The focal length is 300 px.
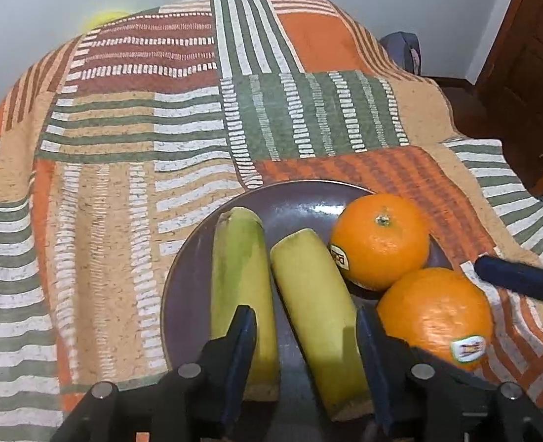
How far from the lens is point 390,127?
347 mm

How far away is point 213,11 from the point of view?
0.396m

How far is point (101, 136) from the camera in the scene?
0.848 feet

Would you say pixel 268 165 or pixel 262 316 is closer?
pixel 262 316

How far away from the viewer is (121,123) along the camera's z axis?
274mm

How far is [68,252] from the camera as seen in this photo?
181 millimetres

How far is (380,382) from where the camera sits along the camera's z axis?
7.2 centimetres

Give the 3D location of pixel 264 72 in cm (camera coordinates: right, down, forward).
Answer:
(-1.3, -18.1, 34.0)

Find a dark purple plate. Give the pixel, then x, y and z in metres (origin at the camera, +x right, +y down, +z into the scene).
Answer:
[302,209], at (0.022, -0.008, 0.218)

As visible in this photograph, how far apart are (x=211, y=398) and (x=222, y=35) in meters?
0.440

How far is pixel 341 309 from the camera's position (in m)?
0.154

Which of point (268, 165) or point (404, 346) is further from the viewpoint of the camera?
point (268, 165)

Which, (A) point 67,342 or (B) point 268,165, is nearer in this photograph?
(A) point 67,342

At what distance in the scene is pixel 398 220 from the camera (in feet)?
0.551

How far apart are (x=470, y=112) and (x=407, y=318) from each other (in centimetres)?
195.7

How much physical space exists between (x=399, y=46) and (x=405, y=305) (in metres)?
1.351

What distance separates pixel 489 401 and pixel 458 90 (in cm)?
222.0

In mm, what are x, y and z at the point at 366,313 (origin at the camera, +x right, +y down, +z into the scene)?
(35, 34, 105)
